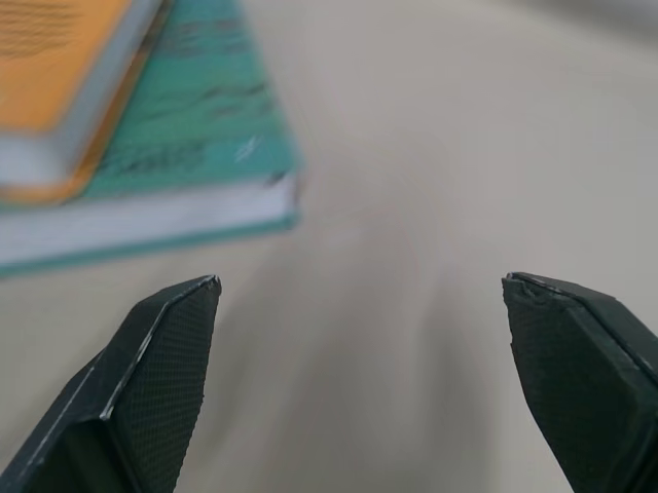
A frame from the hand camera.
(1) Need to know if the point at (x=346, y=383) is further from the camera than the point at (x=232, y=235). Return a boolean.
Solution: false
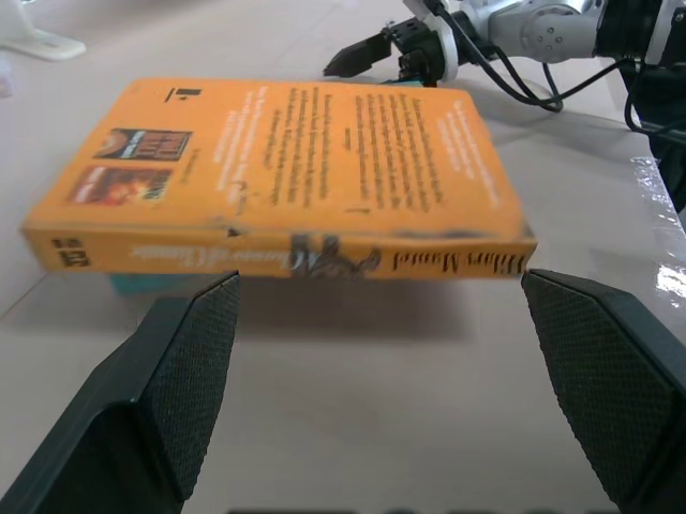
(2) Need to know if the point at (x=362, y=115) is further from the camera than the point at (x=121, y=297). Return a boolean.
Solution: true
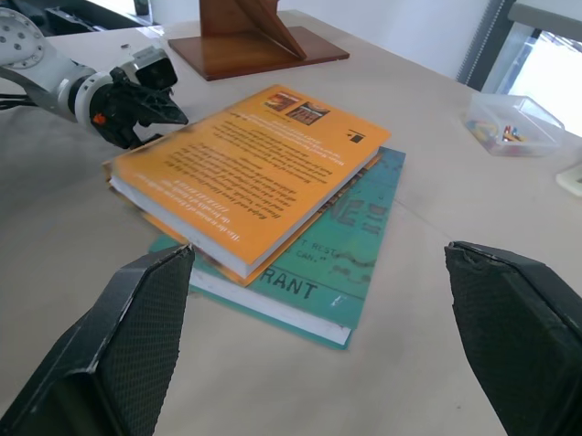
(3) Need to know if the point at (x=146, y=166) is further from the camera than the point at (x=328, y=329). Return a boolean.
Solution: true
